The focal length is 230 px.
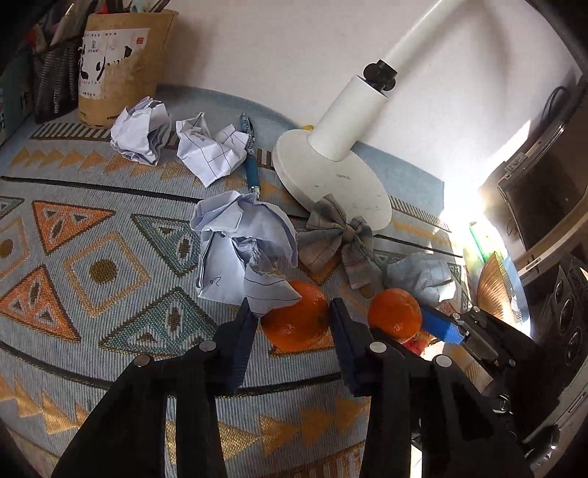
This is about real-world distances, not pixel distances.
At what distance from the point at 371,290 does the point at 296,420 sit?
12.7cm

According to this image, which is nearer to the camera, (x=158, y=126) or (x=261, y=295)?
(x=261, y=295)

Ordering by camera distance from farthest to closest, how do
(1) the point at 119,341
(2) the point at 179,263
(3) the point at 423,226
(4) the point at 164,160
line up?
(3) the point at 423,226
(4) the point at 164,160
(2) the point at 179,263
(1) the point at 119,341

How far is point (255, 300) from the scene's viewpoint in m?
0.093

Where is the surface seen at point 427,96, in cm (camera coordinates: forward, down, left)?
(24.0, -22.7, -20.8)

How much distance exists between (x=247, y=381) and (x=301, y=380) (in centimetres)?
3.5

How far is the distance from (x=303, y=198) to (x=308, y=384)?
0.476ft

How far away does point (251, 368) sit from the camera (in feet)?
0.372

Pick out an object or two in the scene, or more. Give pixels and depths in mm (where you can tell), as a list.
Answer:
- crumpled sheet (243, 243): 97 mm
- wicker basket (494, 291)

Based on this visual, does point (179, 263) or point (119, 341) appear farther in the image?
point (179, 263)

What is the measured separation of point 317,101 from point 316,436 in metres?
0.347

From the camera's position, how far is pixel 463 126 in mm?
279

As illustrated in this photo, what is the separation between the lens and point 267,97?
245 millimetres

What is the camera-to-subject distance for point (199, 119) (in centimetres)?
14.9

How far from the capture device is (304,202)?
19.3cm

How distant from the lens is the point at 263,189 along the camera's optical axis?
192 mm

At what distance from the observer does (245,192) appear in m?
0.180

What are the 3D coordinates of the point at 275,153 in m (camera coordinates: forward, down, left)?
(0.206, -0.089, 0.015)
